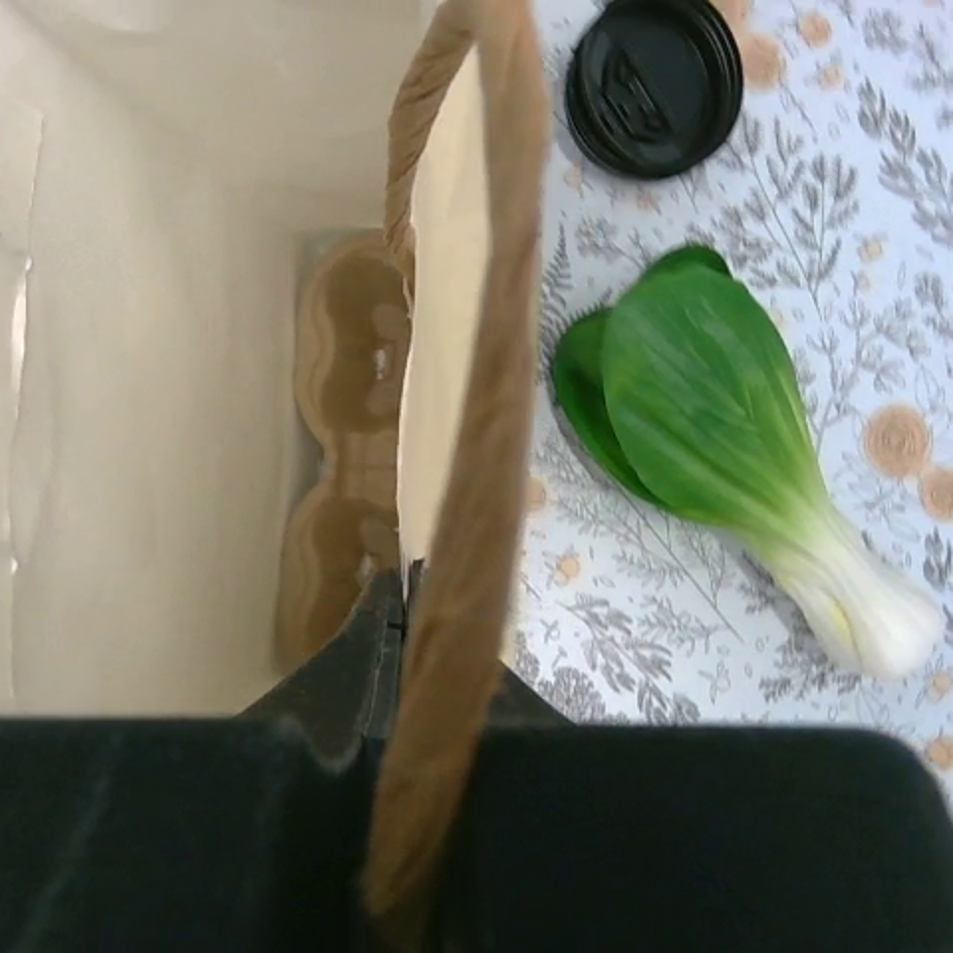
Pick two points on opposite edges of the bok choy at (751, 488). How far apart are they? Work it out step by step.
Real span ≈ 22.5 cm
Edges: (620, 299), (881, 676)
Apparent span = √((881 - 620)² + (676 - 299)²) = 459 px
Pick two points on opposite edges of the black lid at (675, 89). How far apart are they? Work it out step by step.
Real span ≈ 9.3 cm
Edges: (566, 89), (741, 89)
Apparent span = 741 - 566 = 175 px
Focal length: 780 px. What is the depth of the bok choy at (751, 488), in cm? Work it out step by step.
Depth = focal length · real span / apparent span = 780 · 22.5 / 459 = 38.2 cm
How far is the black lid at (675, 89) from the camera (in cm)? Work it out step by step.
Depth = focal length · real span / apparent span = 780 · 9.3 / 175 = 41.5 cm
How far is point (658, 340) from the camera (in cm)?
35.5
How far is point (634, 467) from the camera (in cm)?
37.5
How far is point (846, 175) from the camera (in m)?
0.43
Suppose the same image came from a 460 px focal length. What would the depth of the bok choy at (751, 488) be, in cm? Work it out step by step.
Depth = focal length · real span / apparent span = 460 · 22.5 / 459 = 22.5 cm
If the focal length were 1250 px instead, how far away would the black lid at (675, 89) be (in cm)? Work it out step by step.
Depth = focal length · real span / apparent span = 1250 · 9.3 / 175 = 66.4 cm
